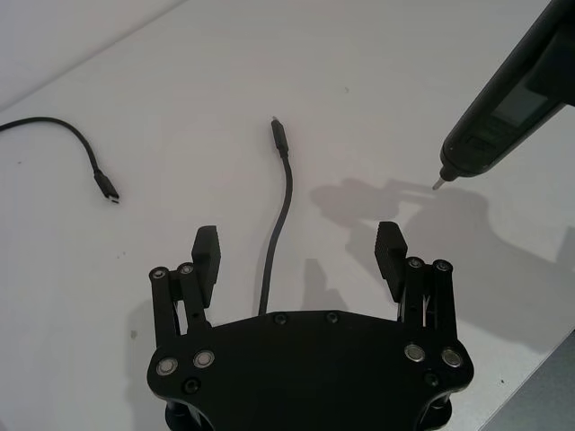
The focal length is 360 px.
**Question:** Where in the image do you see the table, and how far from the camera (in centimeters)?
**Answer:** (179,107), 33.7 cm

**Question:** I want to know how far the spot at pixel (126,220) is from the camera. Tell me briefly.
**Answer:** Close to 27.5 cm.

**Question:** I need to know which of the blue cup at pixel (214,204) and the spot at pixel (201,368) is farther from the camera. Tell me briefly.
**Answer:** I don't see any blue cup in this image.

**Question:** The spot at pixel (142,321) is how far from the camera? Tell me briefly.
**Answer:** 23.5 cm, roughly.

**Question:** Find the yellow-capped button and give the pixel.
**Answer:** I can't spot any yellow-capped button.

